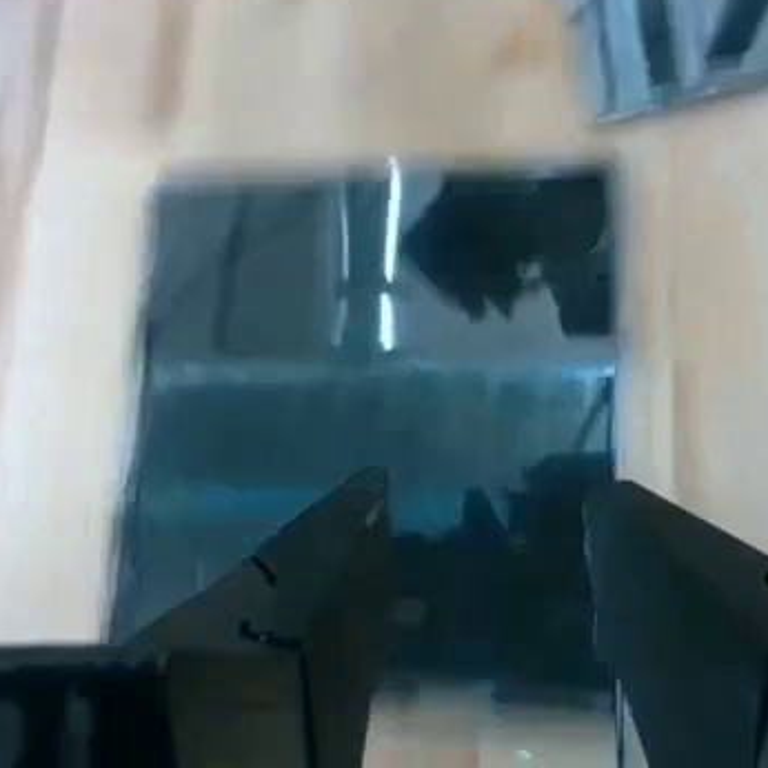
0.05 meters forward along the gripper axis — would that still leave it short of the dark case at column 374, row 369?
Yep

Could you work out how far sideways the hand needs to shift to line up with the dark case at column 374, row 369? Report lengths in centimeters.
About 2.4 centimeters to the left.

